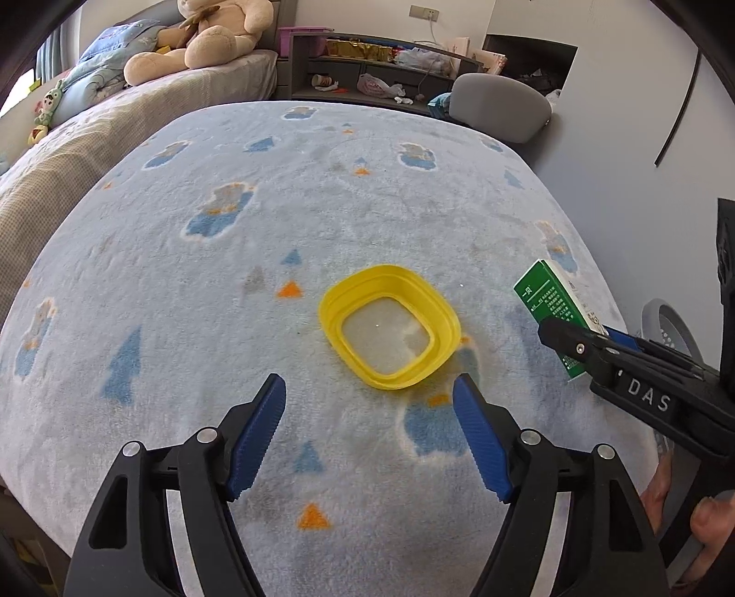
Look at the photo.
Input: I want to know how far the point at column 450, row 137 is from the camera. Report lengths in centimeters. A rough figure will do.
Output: 40cm
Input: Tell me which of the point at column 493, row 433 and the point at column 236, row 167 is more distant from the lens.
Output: the point at column 236, row 167
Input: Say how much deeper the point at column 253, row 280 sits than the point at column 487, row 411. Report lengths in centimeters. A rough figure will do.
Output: 9cm
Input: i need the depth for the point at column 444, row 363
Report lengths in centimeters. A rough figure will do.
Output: 16cm
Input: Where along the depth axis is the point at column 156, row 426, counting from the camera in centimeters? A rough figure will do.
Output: 11cm
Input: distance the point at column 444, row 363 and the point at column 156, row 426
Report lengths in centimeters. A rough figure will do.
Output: 17cm
